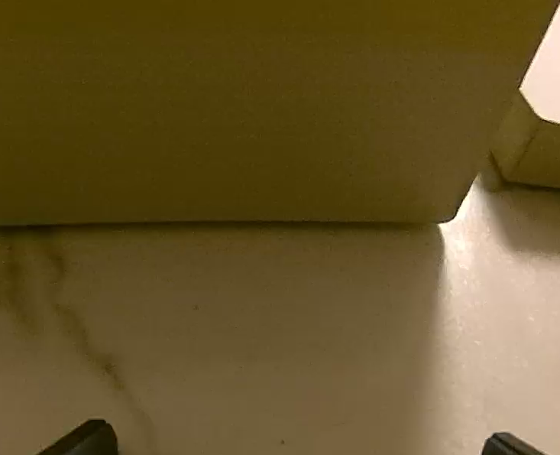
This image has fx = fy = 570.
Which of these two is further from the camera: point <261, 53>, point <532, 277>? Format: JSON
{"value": "point <532, 277>"}

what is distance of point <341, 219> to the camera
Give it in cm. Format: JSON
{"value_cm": 20.7}

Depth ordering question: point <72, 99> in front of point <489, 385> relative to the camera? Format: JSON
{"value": true}

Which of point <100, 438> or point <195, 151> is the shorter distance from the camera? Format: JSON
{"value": "point <100, 438>"}

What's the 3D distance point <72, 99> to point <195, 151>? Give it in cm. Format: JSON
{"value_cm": 4.1}

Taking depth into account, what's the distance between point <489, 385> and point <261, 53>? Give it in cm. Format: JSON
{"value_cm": 12.6}

